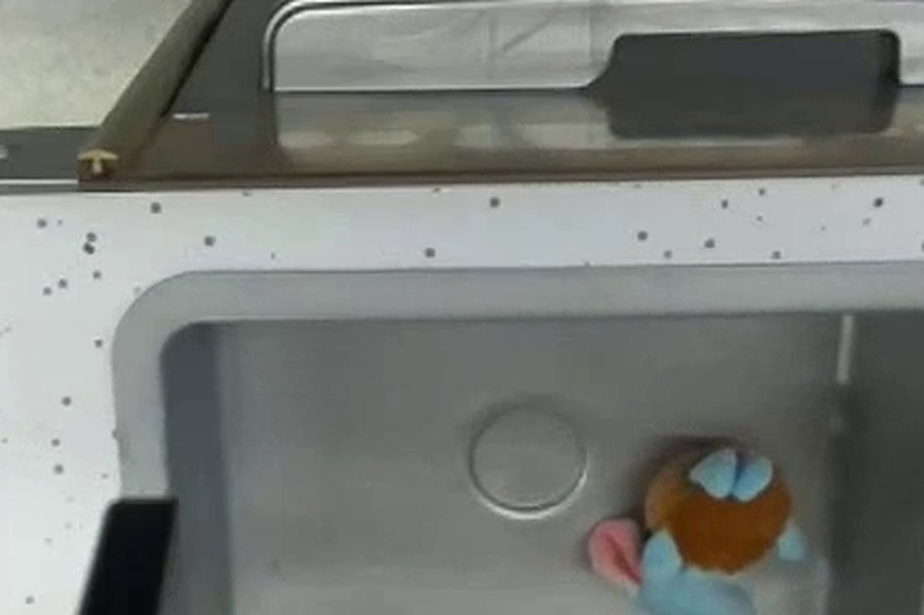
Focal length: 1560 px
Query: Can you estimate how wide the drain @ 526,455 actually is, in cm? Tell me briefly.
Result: The breadth of the drain @ 526,455 is about 4.0 centimetres.
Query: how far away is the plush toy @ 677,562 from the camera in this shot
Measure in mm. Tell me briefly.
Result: Along the camera's viewing axis, the plush toy @ 677,562 is 539 millimetres out.
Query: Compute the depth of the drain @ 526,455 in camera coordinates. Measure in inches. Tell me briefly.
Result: From the lens, the drain @ 526,455 is about 21.2 inches away.
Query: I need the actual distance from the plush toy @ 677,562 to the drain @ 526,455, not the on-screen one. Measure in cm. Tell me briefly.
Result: Taking depth into account, the plush toy @ 677,562 and the drain @ 526,455 are 6.4 centimetres apart.
